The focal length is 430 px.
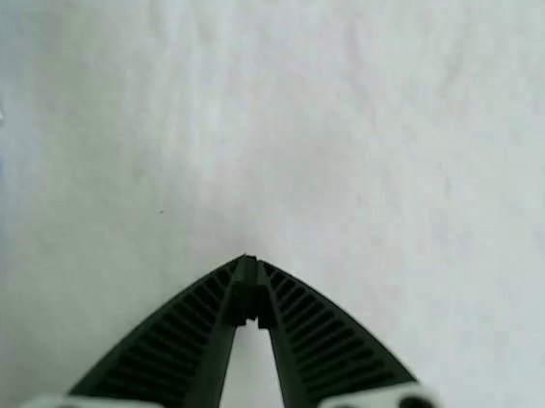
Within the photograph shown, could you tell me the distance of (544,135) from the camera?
125mm

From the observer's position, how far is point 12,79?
5.98 inches

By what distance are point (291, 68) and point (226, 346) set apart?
85 millimetres

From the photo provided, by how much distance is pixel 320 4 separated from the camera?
136 mm

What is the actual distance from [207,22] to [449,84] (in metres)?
0.078

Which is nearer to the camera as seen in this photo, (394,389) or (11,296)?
(394,389)

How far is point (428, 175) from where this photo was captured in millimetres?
130

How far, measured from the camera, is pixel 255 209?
0.138 m

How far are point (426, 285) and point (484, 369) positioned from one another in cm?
2.9

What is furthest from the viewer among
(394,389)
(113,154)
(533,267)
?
(113,154)

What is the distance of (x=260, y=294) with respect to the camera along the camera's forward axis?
11.6 centimetres

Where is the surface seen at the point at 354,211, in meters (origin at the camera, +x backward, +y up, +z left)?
(-0.134, -0.002, -0.025)

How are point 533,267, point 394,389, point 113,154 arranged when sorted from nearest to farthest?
point 394,389 < point 533,267 < point 113,154

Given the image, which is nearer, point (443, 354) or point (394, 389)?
point (394, 389)

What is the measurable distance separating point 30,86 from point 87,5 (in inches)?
1.32

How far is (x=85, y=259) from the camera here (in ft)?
0.482

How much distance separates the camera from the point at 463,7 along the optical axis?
129 millimetres

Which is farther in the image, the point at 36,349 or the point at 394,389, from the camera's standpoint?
the point at 36,349

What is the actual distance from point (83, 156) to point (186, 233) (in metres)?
0.044

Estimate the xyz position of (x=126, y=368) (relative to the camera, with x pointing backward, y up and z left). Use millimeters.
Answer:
(-86, -32, 29)

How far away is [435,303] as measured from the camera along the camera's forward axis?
129 mm

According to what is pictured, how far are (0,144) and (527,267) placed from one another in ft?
0.572

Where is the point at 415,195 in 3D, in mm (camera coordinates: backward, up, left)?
(-131, 2, -43)
